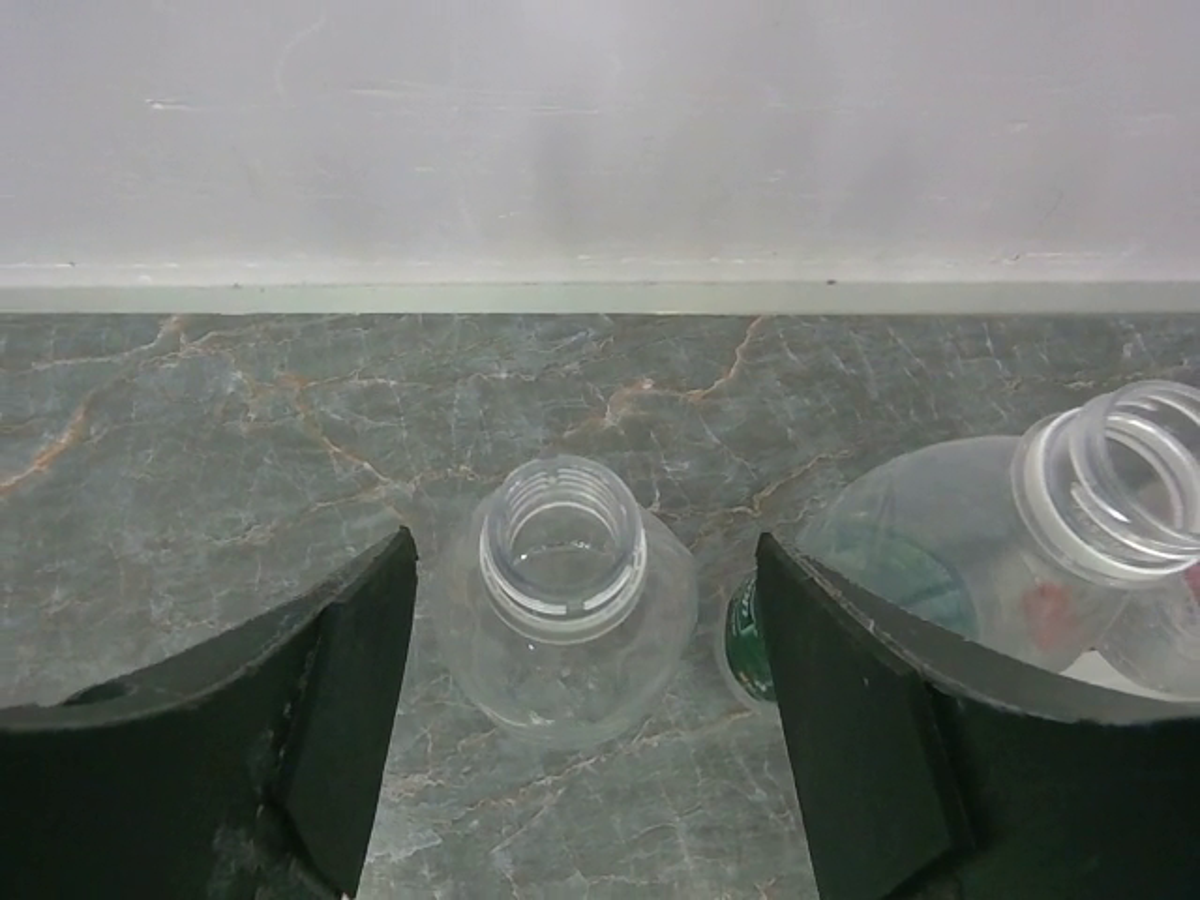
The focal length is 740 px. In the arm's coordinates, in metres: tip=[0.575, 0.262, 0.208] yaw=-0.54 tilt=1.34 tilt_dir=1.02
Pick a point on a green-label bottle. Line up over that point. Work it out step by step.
Green-label bottle: pixel (975, 563)
Where the gripper would land: (573, 695)
Error right in the image: about 0.078 m
Error up in the image: about -0.003 m
Image right, in the arm's axes = (cos(yaw), sin(yaw)) = (cos(-0.54), sin(-0.54)) = (0.858, -0.514)
Image up, in the arm's axes = (-sin(yaw), cos(yaw)) = (0.514, 0.858)
Move = error right * image right + error up * image up = 0.078 * (0.858, -0.514) + (-0.003) * (0.514, 0.858) = (0.065, -0.043) m
Target = tip + move = (0.575, 0.262) + (0.065, -0.043) = (0.640, 0.219) m
Length of the move = sqrt(0.065^2 + (-0.043)^2) = 0.078 m
Lined up to begin with (within 0.02 m)? 0.078 >= 0.02, so no
